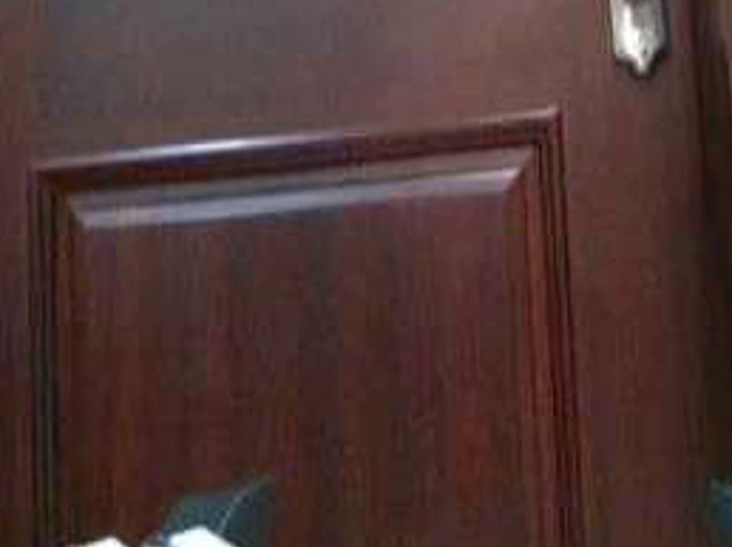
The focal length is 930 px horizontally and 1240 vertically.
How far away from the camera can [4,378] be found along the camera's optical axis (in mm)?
811

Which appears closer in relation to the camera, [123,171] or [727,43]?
[727,43]

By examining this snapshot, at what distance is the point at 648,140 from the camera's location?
2.435 feet

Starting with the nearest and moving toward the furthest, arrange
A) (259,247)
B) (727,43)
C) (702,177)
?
1. (727,43)
2. (702,177)
3. (259,247)

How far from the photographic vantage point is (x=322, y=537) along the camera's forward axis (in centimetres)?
77.2

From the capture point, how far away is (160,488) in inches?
31.10

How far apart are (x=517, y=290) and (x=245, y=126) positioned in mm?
253

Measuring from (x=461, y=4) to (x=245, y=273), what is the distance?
25.0cm

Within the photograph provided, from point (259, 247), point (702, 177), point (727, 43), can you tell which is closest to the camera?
point (727, 43)

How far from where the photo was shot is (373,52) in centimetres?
78.0

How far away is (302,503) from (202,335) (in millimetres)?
134

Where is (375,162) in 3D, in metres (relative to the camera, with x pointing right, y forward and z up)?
(0.010, 0.776, 0.071)

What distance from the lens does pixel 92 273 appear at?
80.7 cm

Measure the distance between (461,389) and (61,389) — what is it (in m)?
0.34

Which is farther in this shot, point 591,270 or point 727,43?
point 591,270

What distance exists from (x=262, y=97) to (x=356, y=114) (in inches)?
3.21

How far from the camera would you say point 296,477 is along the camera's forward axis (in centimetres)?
77.5

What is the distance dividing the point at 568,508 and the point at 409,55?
31.0 cm

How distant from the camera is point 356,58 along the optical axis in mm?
782

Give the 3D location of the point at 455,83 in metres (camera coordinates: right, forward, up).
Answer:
(0.076, 0.769, 0.121)

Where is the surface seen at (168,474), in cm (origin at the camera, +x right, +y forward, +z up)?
(-16.1, 78.9, -12.4)

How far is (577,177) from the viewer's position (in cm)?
75.0
